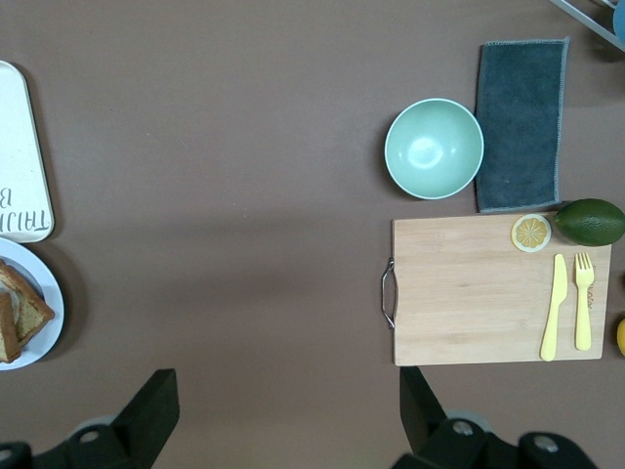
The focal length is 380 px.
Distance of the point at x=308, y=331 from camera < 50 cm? No.
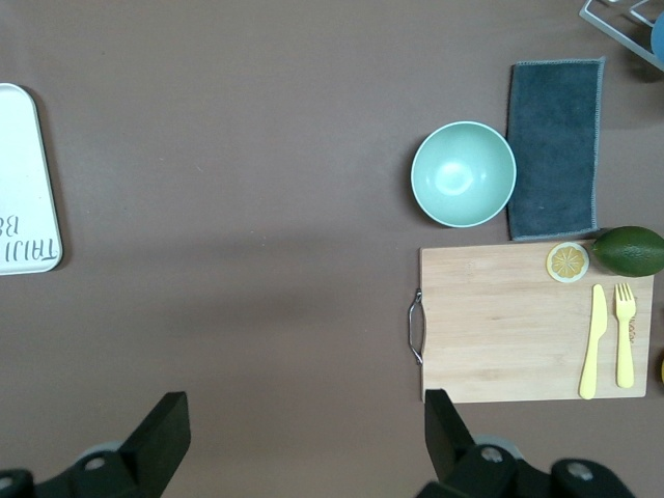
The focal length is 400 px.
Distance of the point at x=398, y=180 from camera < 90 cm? Yes.
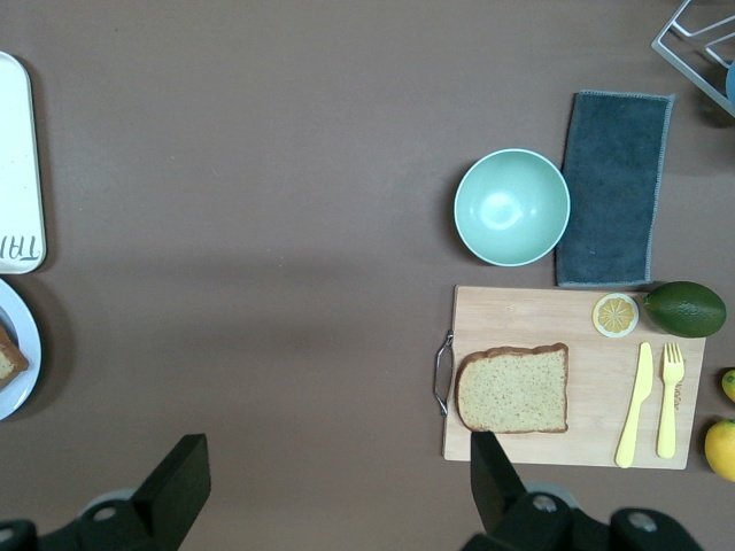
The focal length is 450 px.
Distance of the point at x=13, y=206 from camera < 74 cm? Yes.
